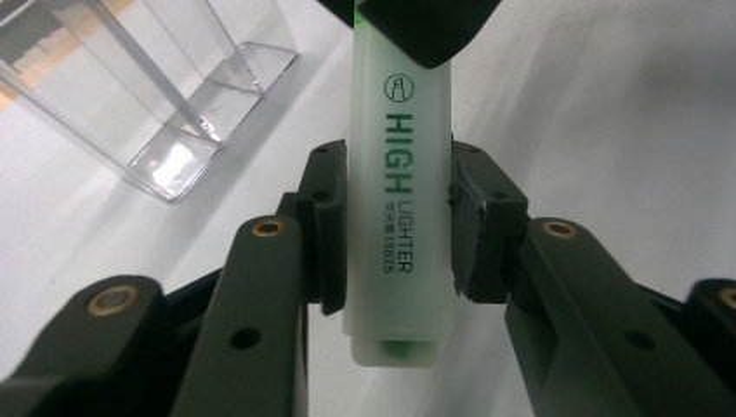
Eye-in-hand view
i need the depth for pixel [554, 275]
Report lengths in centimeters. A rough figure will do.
6
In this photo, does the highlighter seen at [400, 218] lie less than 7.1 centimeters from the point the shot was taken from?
nope
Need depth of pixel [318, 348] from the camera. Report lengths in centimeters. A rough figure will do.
14
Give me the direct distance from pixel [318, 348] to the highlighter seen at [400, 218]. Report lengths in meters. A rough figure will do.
0.08
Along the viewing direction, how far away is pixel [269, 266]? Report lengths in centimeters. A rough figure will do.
6
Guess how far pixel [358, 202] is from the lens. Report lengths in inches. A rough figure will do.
4
